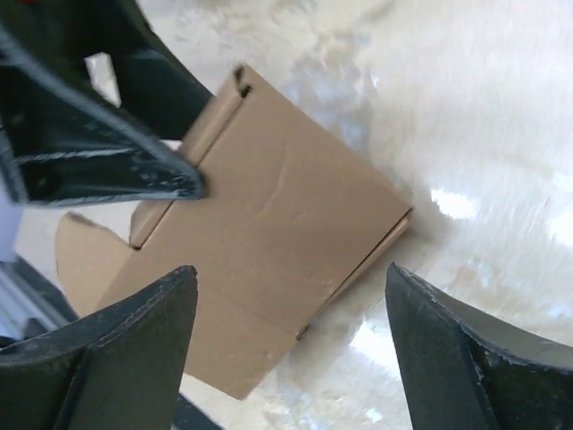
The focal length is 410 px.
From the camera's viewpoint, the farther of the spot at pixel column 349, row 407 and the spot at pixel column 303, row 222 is the spot at pixel column 349, row 407.
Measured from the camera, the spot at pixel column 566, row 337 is 19 cm away.
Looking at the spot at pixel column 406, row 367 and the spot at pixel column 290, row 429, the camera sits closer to the spot at pixel column 406, row 367.
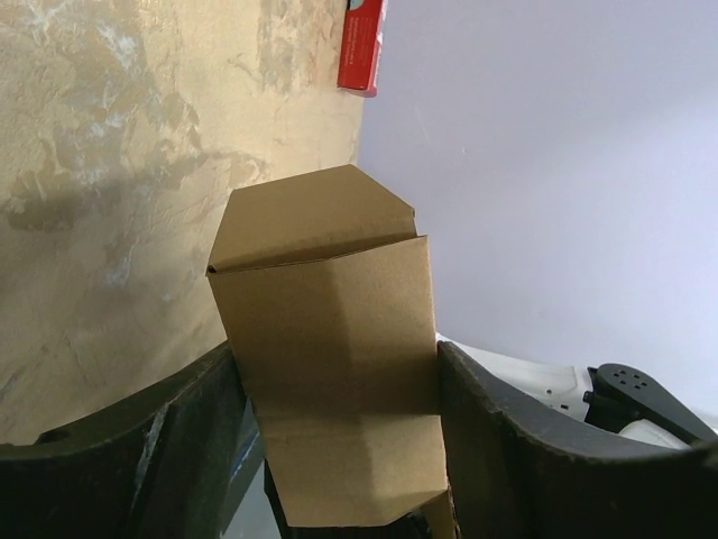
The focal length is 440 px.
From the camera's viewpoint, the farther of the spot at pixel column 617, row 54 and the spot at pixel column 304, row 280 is the spot at pixel column 617, row 54.
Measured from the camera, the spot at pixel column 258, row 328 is 12 cm away.
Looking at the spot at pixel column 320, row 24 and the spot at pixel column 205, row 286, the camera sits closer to the spot at pixel column 205, row 286.
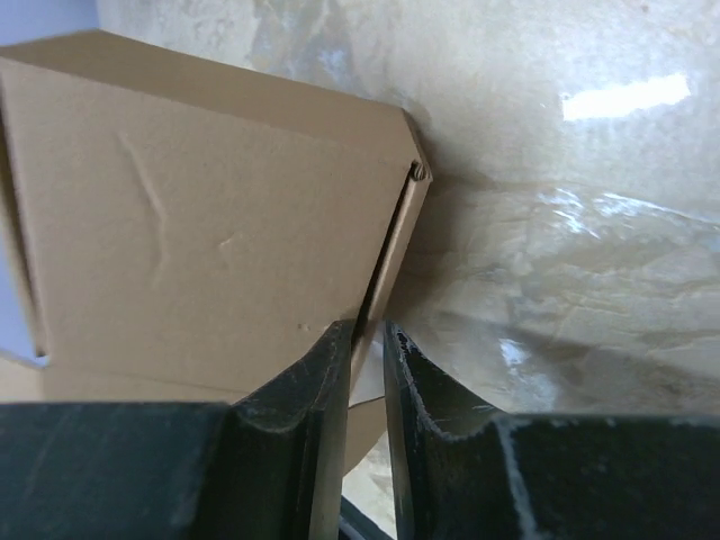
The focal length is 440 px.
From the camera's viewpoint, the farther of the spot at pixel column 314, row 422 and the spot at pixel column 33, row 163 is the spot at pixel column 33, row 163.
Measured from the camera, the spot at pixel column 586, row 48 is 11 cm away.
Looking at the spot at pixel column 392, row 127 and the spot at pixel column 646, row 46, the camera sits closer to the spot at pixel column 646, row 46.
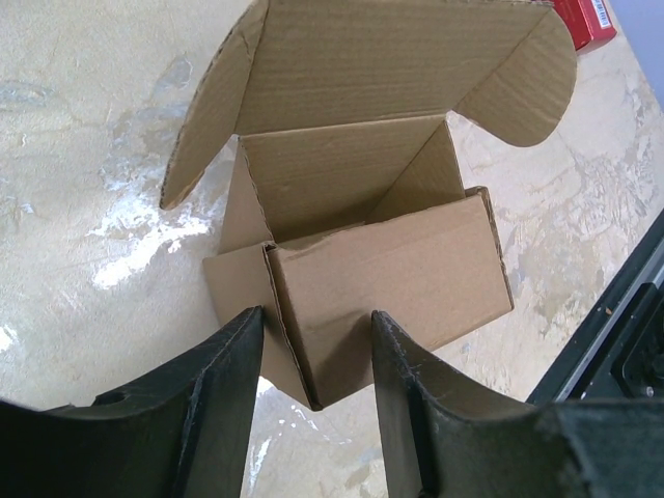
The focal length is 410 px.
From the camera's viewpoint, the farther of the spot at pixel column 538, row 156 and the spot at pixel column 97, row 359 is the spot at pixel column 538, row 156.
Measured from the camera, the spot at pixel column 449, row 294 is 17 cm away.
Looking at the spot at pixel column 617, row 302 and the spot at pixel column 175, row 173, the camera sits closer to the spot at pixel column 175, row 173.
